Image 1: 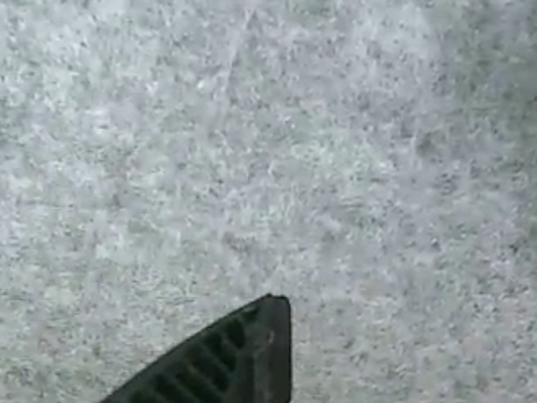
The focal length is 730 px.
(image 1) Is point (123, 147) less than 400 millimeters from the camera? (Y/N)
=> Y
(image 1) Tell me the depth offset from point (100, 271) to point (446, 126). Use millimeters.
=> Close to -29 millimeters.
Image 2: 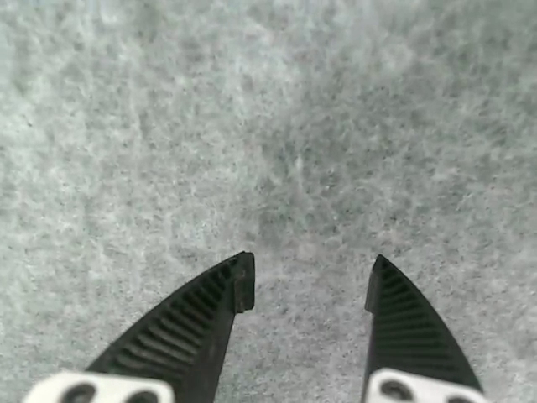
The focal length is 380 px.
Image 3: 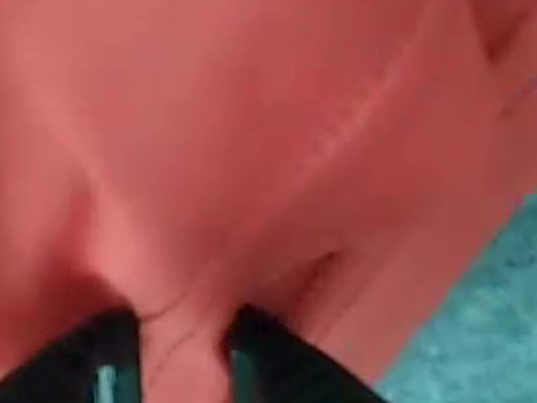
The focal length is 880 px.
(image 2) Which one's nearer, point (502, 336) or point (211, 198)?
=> Pretty sure it's point (211, 198).
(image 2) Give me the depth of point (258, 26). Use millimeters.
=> About 102 millimeters from the camera.
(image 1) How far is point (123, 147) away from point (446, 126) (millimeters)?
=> Looks like 78 millimeters.
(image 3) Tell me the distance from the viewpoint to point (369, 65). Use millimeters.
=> Around 108 millimeters.
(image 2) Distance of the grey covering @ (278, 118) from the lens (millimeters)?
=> Roughly 113 millimeters from the viewpoint.
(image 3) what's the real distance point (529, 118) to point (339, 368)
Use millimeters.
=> approx 39 millimeters
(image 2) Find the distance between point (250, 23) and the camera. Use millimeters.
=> Its depth is about 102 millimeters.
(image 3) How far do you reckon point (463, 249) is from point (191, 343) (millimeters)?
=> My estimate is 39 millimeters.
